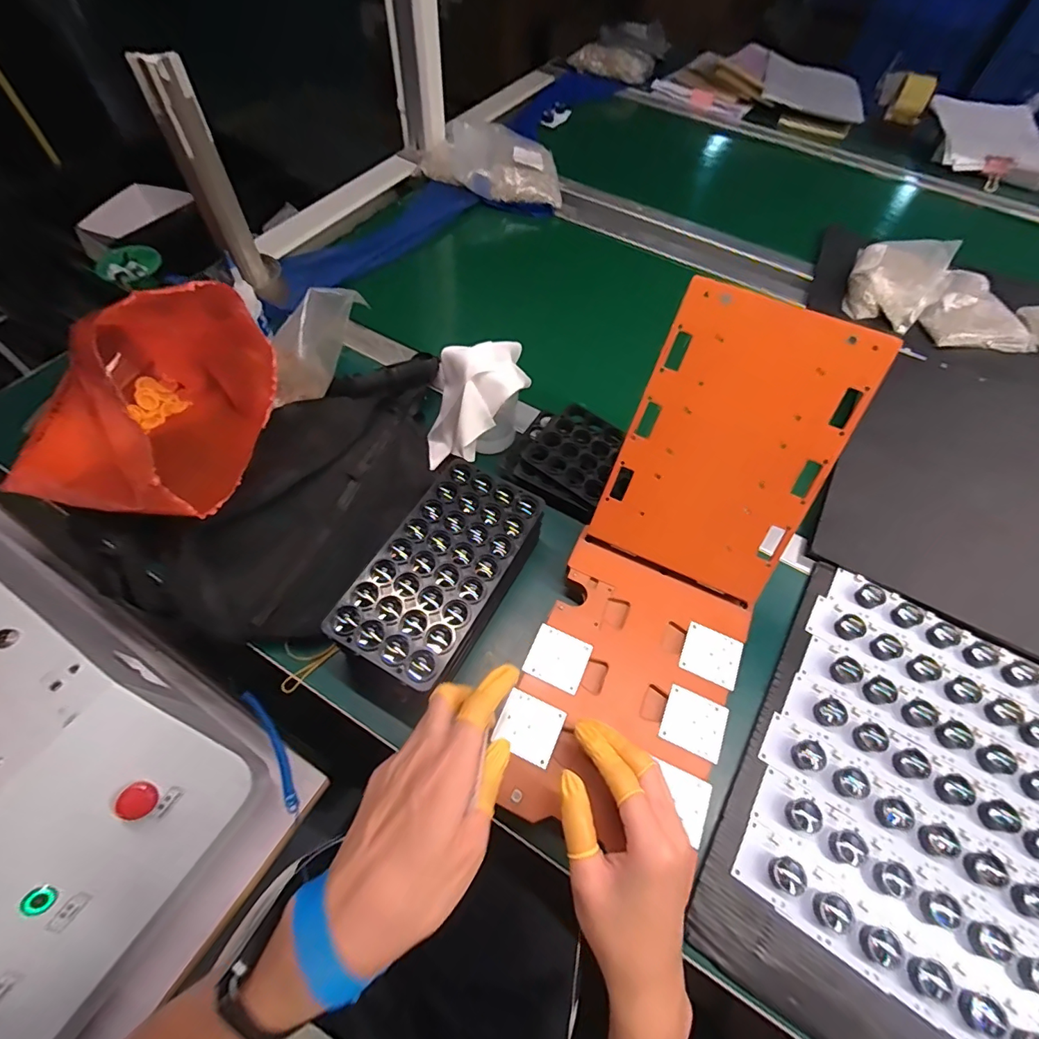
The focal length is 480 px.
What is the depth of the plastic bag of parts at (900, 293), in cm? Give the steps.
Endpoints: (842, 310), (960, 241)
Real span ~ 20.2 cm
Apparent span = sqrt((960 - 842)**2 + (310 - 241)**2) = 137 px
Depth = focal length * real span / apparent span = 480 * 20.2 / 137 = 70.8 cm
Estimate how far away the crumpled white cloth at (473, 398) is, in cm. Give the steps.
Endpoints: (474, 344), (473, 460)
Real span ~ 12.0 cm
Apparent span = sqrt((474 - 473)**2 + (460 - 344)**2) = 116 px
Depth = focal length * real span / apparent span = 480 * 12.0 / 116 = 49.7 cm
